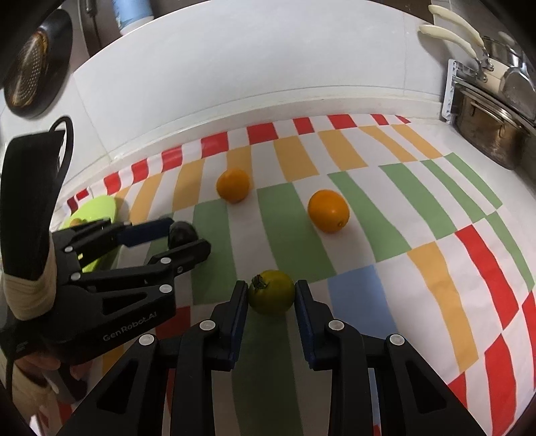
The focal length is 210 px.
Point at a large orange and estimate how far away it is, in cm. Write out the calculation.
Pixel: (328, 211)
Edge pixels: (313, 195), (344, 226)
Span in the image = sqrt((344 - 313)**2 + (226 - 195)**2) = 44 px
Actual span ~ 3.4 cm
Depth = focal length * actual span / span in the image = 210 * 3.4 / 44 = 16.2 cm
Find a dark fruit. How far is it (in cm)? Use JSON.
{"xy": [181, 233], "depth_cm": 15.9}
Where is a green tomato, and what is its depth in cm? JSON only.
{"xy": [272, 292], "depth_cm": 10.8}
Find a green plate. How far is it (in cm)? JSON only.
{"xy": [99, 208], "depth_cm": 23.3}
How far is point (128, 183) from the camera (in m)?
0.29
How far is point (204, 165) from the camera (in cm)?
26.6
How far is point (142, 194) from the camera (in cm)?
25.3
